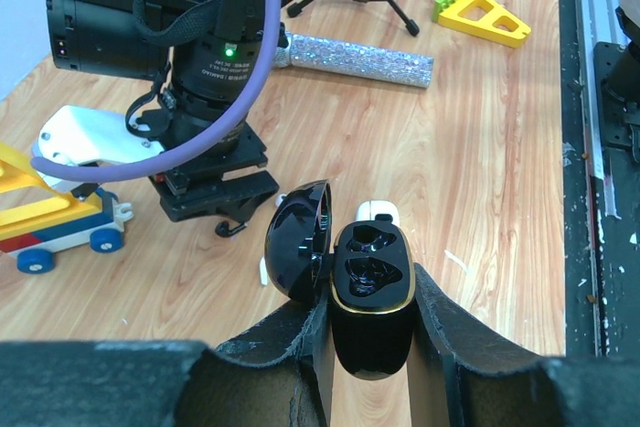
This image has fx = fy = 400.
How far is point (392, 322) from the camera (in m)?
0.10
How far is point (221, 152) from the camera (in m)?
0.32
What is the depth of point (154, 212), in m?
0.42
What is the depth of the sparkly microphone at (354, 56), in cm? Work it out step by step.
Actual size ≈ 3.8 cm
Edges: (352, 75), (357, 44)
Size in the image = sqrt((357 - 352)^2 + (75 - 44)^2) = 31 px
Distance = focal length * actual size / size in the image = 400 * 3.8 / 31 = 49.0 cm
